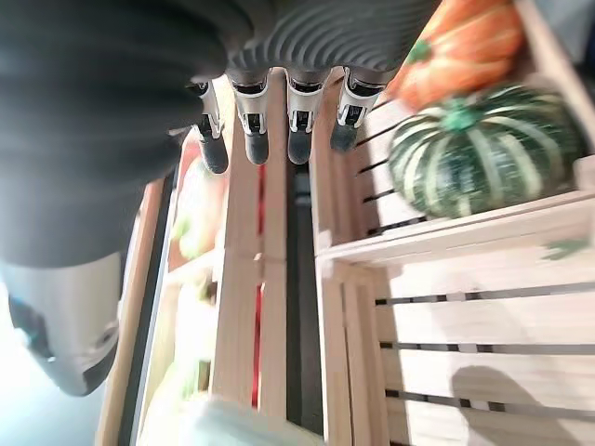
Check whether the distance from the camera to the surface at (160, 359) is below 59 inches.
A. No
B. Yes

B.

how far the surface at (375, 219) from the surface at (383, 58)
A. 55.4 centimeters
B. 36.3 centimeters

A.

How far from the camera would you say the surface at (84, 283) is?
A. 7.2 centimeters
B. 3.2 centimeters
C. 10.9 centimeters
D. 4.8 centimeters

A.

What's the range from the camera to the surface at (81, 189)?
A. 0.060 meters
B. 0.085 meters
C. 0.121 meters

A.

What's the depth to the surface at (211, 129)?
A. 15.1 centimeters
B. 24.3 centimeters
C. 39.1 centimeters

A.

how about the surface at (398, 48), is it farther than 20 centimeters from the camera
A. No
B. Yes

A.

